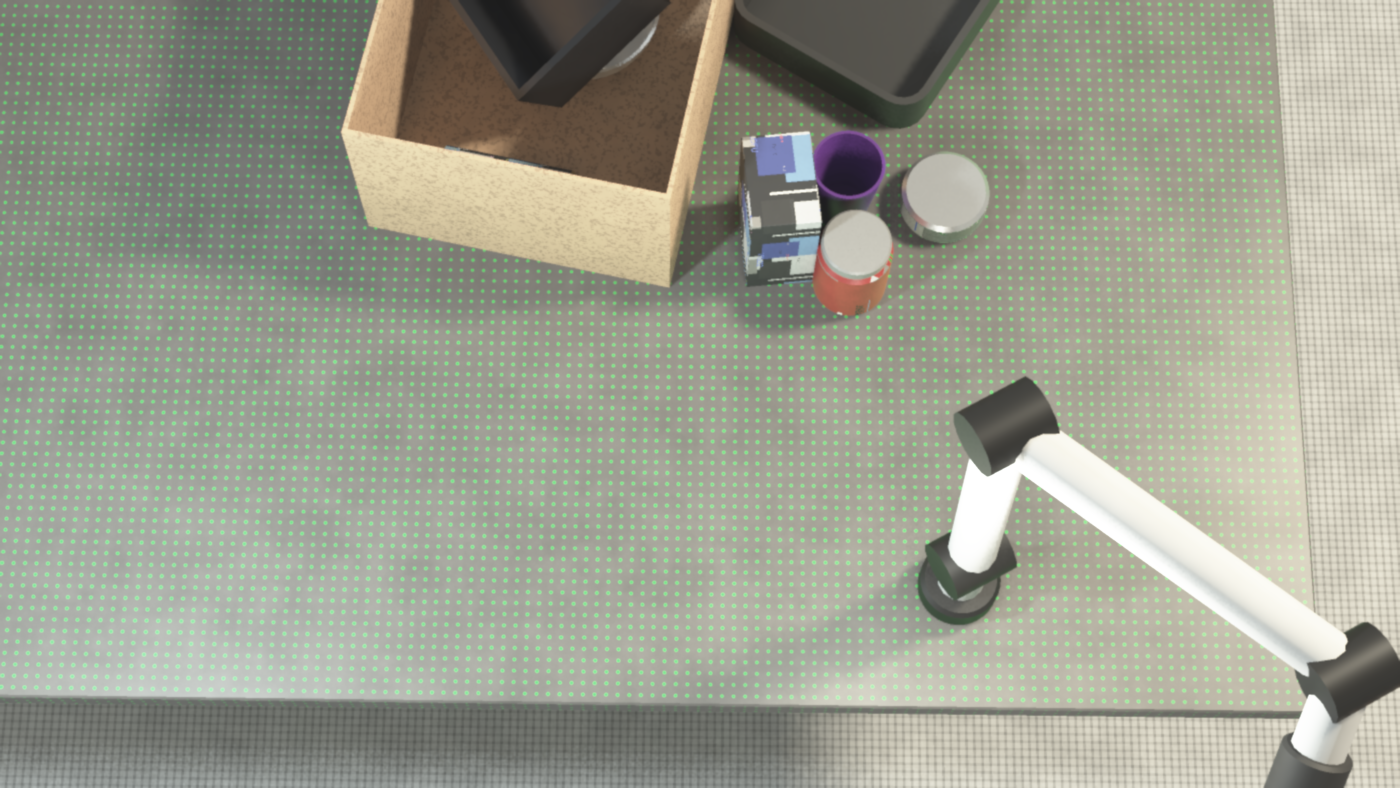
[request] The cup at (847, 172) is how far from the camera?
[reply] About 245 cm.
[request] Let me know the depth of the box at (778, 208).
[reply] About 231 cm.
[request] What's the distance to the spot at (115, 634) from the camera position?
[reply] About 233 cm.
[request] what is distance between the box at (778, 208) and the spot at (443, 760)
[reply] About 120 cm.
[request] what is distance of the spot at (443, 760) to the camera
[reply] About 324 cm.
